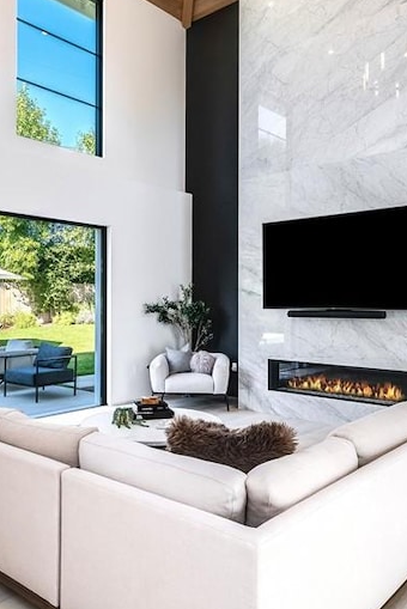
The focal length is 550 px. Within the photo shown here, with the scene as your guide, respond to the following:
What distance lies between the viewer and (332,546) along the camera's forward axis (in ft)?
5.75

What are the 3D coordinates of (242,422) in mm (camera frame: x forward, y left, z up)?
(5922, -410, -1270)

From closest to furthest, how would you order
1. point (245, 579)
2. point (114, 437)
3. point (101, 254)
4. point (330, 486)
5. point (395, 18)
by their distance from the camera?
point (245, 579)
point (330, 486)
point (114, 437)
point (395, 18)
point (101, 254)

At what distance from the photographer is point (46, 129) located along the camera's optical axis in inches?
242

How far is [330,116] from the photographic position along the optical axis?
594 centimetres

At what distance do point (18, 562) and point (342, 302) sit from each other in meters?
4.41

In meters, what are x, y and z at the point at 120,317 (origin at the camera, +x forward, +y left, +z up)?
(6.84, 1.06, -0.16)

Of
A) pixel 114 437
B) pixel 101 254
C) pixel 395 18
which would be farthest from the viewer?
pixel 101 254

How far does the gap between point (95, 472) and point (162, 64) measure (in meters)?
6.78

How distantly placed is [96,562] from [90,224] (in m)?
5.04

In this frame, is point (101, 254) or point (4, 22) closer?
point (4, 22)

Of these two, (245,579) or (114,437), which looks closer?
(245,579)

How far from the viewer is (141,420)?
437 cm

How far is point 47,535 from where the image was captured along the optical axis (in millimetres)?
2083

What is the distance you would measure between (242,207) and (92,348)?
2538 millimetres

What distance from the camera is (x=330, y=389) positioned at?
6075 mm

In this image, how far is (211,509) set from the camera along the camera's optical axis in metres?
1.71

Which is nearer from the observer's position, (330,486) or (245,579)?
(245,579)

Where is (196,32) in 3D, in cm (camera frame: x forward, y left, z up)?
(782, 10, 395)

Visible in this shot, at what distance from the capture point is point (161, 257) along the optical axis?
7.38 m

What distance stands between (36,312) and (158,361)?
61.7 inches

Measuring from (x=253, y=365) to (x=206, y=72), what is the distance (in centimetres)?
423

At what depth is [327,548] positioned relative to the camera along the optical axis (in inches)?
67.9
